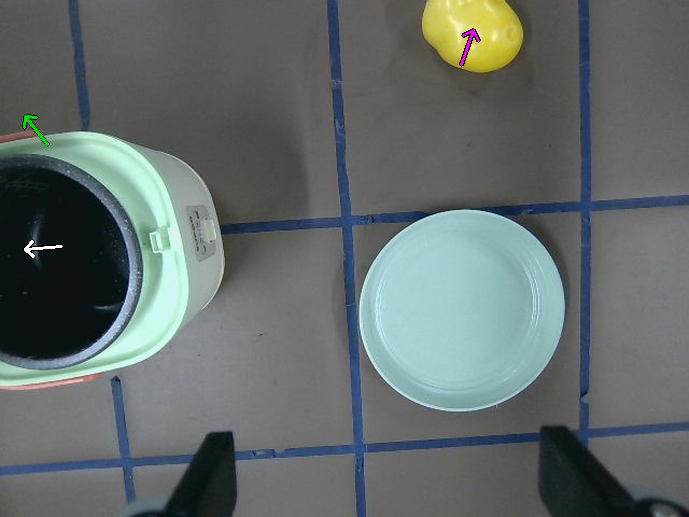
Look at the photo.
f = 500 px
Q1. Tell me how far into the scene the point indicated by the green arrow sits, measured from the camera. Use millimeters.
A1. roughly 481 mm

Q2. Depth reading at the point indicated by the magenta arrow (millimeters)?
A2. roughly 431 mm

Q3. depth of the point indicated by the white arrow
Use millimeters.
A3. roughly 359 mm

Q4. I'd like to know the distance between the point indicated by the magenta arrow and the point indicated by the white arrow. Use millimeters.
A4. roughly 398 mm

